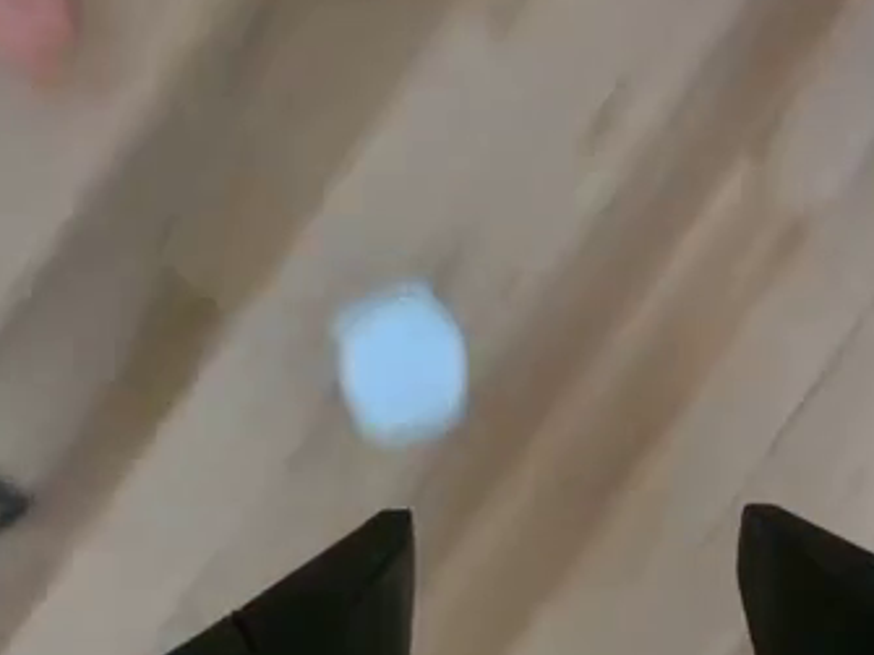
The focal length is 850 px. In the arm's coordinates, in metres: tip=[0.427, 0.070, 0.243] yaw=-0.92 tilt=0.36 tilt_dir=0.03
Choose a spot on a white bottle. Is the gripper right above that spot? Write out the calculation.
White bottle: pixel (405, 364)
Going straight down, the gripper lands at: (424, 431)
Gap right in the image ≈ -0.006 m
Gap up in the image ≈ 0.022 m
Image right, in the arm's axes = (cos(yaw), sin(yaw)) = (cos(-0.92), sin(-0.92)) = (0.606, -0.796)
Image up, in the arm's axes = (-sin(yaw), cos(yaw)) = (0.796, 0.606)
Move = gap right × image right + gap up × image up = -0.006 × (0.606, -0.796) + 0.022 × (0.796, 0.606) = (0.014, 0.018) m
Target = tip + move = (0.427, 0.070) + (0.014, 0.018) = (0.441, 0.088) m
Length of the move = √(0.014² + 0.018²) = 0.023 m
Lined up (within 0.02 m)? 0.023 ≥ 0.02, so no
